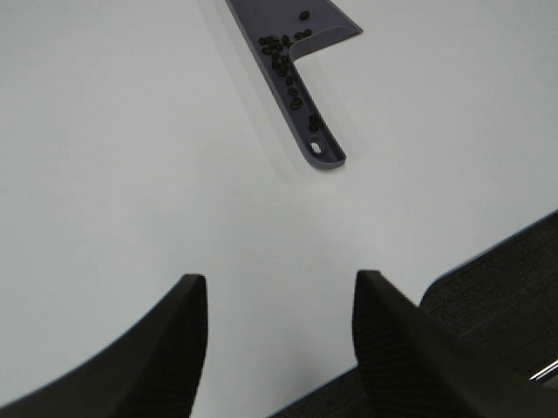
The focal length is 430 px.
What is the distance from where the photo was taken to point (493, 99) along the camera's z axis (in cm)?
38.5

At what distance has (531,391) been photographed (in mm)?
66

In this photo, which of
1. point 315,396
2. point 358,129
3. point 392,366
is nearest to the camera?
point 392,366

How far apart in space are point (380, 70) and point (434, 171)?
0.114m

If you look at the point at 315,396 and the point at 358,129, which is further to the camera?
the point at 358,129

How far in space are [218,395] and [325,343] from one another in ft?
0.273

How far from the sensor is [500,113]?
0.379 m

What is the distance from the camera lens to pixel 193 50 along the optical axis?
436 mm

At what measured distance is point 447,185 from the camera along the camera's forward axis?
0.355 m

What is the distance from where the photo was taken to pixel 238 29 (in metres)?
0.445

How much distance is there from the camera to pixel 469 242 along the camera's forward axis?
33.3cm

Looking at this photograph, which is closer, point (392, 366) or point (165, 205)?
point (392, 366)

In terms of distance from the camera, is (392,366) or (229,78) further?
(229,78)

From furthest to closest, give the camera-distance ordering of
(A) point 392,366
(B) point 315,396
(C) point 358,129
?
(C) point 358,129 → (B) point 315,396 → (A) point 392,366

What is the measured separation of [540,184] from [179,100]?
1.057 feet

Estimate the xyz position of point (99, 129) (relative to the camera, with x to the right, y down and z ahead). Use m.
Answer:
(-0.166, -0.057, 0.406)

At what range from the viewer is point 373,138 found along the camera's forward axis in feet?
1.242

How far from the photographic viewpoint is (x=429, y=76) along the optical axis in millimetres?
401

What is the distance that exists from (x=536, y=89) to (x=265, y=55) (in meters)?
0.249

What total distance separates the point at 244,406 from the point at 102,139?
261 mm

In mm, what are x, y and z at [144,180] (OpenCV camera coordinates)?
(-117, -8, 380)

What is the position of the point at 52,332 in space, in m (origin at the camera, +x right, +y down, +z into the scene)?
(-0.171, 0.109, 0.331)

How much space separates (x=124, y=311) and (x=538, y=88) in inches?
15.70
